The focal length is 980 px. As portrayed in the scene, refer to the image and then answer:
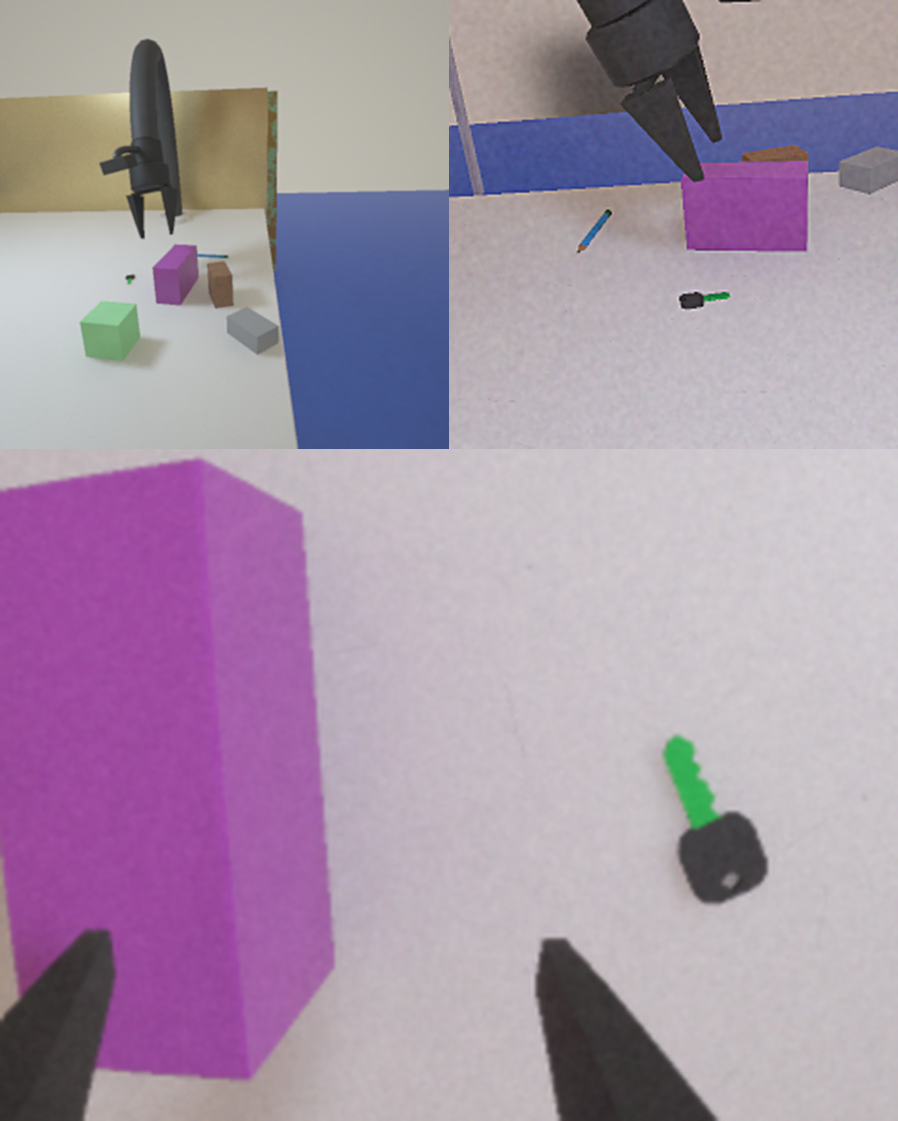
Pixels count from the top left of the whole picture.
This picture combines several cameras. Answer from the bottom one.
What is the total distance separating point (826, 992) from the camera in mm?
229

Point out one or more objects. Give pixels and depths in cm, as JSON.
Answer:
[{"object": "key", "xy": [713, 834], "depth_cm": 22.3}, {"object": "block", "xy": [160, 752], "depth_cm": 16.3}]

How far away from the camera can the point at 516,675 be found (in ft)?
0.744

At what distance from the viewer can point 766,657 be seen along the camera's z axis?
0.722 ft

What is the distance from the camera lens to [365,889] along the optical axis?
0.237 meters
